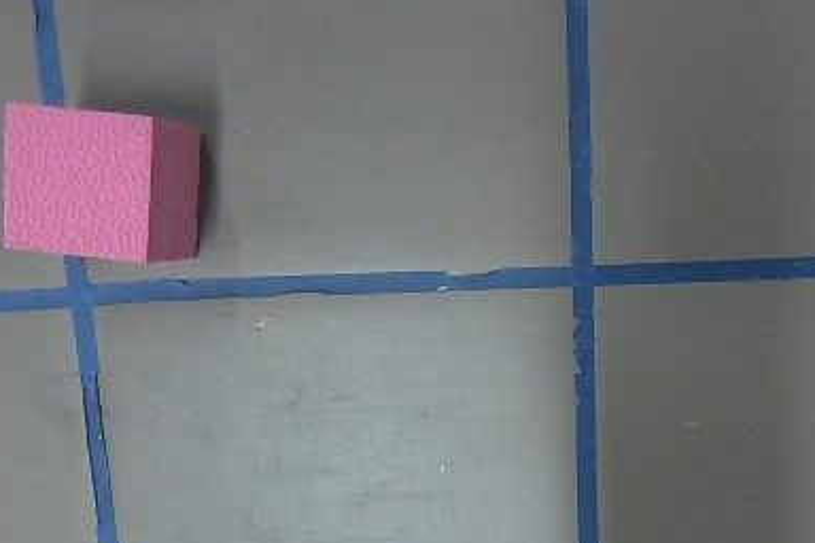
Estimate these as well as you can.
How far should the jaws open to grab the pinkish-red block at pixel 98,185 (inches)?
3.2 in

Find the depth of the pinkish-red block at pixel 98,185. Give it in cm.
40.3 cm

